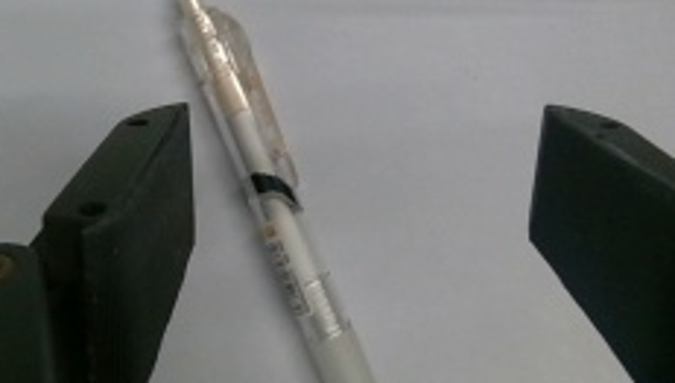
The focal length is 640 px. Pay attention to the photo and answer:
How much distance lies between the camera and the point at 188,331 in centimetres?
15.0

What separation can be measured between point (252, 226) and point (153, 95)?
0.136 ft

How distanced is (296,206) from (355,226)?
0.023 meters

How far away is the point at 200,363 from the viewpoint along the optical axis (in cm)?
15.0

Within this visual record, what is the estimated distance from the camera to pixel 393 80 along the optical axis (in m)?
0.191

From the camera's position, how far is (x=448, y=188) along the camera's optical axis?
0.193 meters

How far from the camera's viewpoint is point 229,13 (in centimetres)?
17.0

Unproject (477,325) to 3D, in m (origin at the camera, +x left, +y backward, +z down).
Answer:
(-0.041, -0.189, 0.039)

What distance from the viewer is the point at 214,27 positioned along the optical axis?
16.1 cm

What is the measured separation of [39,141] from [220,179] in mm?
43

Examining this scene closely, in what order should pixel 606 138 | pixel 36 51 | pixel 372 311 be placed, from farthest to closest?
pixel 372 311 > pixel 36 51 > pixel 606 138

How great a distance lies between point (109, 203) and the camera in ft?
0.246

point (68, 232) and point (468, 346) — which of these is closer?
point (68, 232)

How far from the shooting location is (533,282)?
0.202 m

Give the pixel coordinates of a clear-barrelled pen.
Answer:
[279, 226]

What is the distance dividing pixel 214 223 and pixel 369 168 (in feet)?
0.159

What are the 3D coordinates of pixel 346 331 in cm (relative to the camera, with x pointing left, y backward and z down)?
(-0.2, -16.2, 3.5)

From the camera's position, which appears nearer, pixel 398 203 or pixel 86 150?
pixel 86 150
